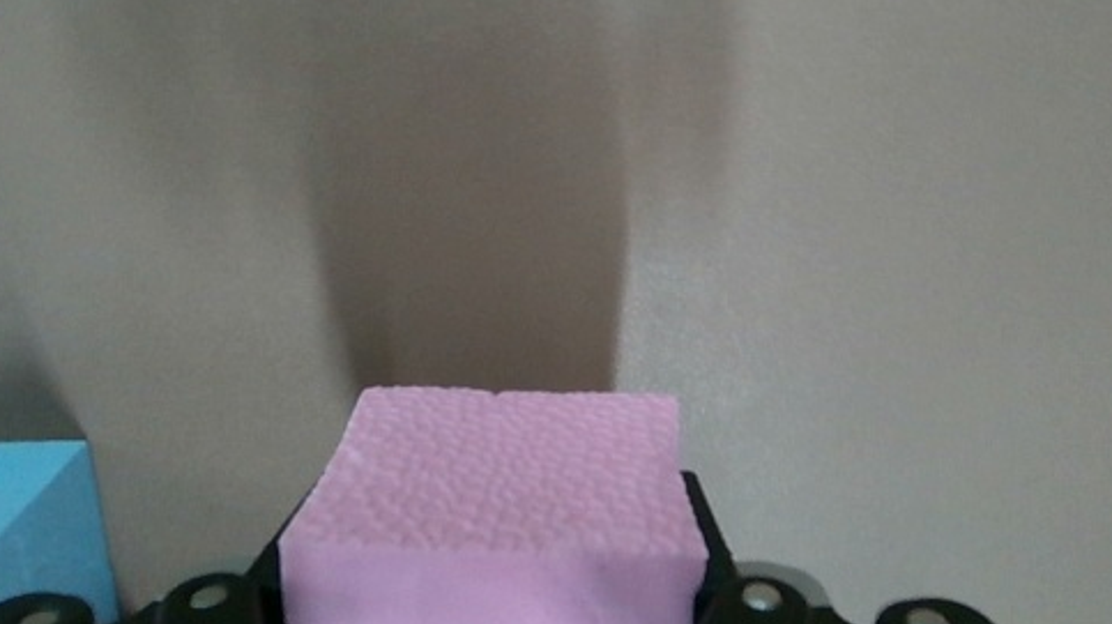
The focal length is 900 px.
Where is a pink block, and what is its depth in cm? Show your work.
Position in the image: (493, 556)
Edges: (284, 569), (703, 569)
Size in the image = 703 - 284 = 419 px
Real size ≈ 5.7 cm
Distance from the camera = focal length × real size / size in the image = 900 × 5.7 / 419 = 12.2 cm
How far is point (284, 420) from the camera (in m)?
0.22
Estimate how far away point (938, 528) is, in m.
0.23
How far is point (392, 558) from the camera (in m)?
0.12
